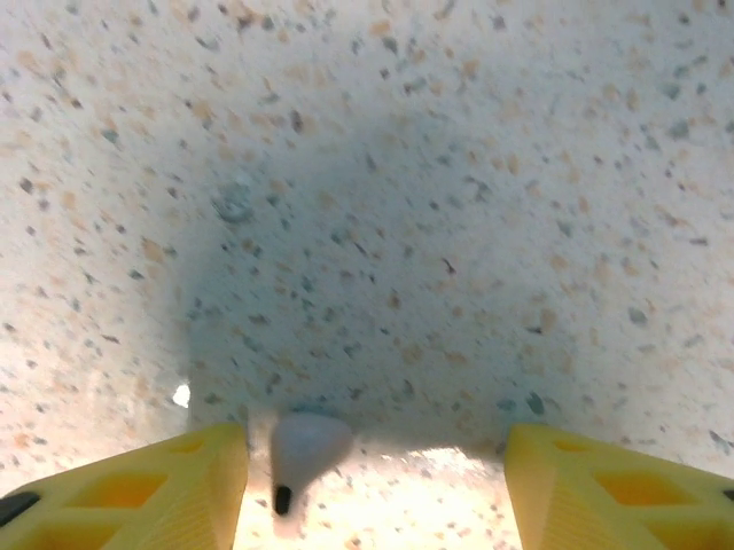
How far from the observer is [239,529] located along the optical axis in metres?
0.10

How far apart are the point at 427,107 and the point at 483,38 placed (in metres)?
0.01

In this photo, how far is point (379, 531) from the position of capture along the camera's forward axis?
0.10 m

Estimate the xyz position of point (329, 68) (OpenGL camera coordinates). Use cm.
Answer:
(-0.7, 3.8, -8.0)

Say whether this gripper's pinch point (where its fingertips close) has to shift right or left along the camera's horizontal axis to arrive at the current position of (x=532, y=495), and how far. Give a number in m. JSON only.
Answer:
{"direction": "right", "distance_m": 0.028}

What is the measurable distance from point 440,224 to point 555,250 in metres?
0.02

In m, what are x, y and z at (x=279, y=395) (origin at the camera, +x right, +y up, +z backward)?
(-0.019, -0.024, -0.094)

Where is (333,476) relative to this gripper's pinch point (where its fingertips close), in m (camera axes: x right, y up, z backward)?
(-0.009, -0.008, -0.004)

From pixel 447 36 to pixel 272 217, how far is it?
4.5cm

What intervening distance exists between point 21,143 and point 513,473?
115mm

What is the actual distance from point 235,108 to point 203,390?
2.24 inches

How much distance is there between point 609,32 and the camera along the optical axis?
7.7cm

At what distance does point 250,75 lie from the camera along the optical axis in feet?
0.26

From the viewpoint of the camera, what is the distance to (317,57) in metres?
0.08

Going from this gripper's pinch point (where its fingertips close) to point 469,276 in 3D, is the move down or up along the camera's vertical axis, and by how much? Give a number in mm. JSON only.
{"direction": "up", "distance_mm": 35}

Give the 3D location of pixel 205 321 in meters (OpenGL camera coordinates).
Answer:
(-0.033, -0.008, -0.090)

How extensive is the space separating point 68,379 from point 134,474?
0.118 feet

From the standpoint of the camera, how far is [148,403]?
0.10 m

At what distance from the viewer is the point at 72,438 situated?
0.10 m

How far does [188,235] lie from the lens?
87 mm

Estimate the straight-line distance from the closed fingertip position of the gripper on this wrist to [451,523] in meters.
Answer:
0.03

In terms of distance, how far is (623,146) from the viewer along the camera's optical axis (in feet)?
0.27
